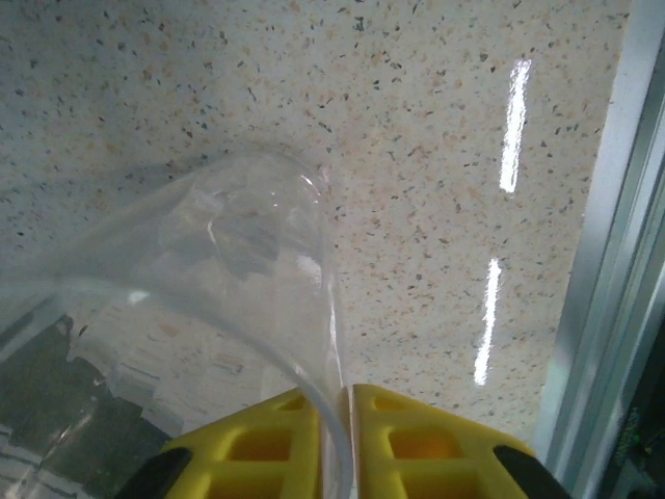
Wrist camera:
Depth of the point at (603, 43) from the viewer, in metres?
The depth is 0.165 m.
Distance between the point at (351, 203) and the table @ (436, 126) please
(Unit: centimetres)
Somewhere around 5.2 cm.
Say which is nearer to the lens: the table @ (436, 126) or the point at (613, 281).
I'd say the table @ (436, 126).
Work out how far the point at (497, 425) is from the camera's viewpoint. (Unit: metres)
Approximately 0.261 m.
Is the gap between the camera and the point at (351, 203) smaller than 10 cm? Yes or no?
No
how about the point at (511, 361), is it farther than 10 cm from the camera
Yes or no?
Yes
